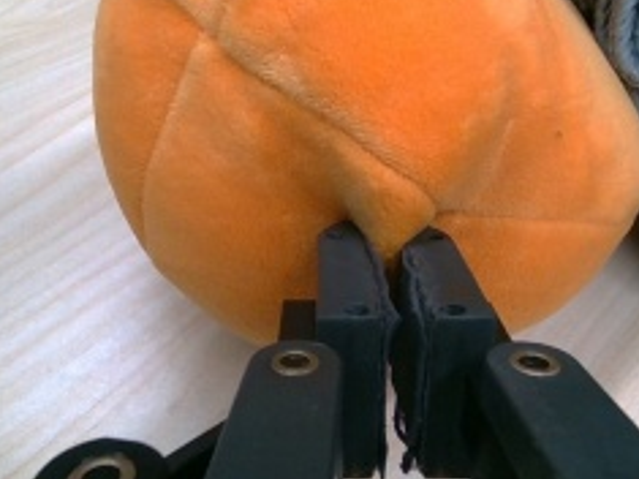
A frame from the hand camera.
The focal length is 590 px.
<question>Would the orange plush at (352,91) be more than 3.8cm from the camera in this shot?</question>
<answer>Yes.</answer>
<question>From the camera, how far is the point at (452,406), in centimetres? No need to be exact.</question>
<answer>8cm.</answer>
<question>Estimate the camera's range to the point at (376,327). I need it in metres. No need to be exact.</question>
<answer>0.07m.</answer>
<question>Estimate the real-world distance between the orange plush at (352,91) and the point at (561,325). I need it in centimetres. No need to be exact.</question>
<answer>12cm.</answer>
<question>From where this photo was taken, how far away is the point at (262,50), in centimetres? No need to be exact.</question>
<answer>10cm.</answer>
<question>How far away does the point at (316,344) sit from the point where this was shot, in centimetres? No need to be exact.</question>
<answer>7cm.</answer>
